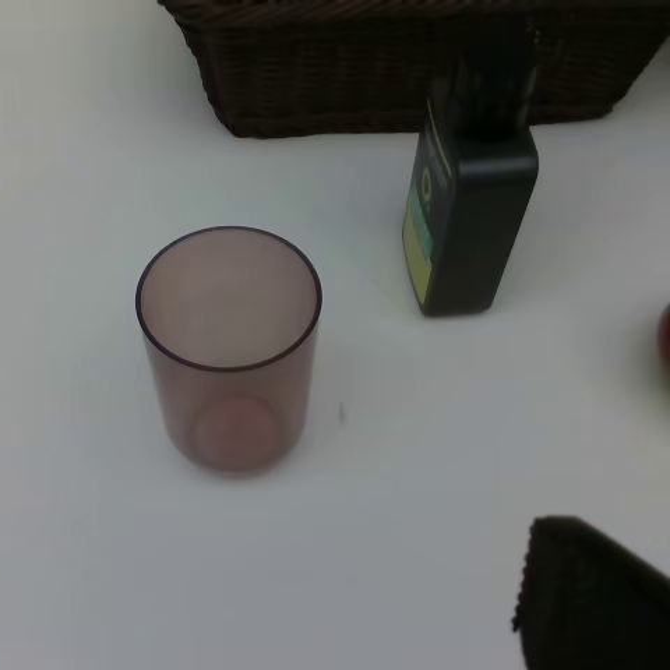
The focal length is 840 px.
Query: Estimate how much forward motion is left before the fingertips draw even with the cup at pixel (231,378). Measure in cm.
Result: Around 18.1 centimetres
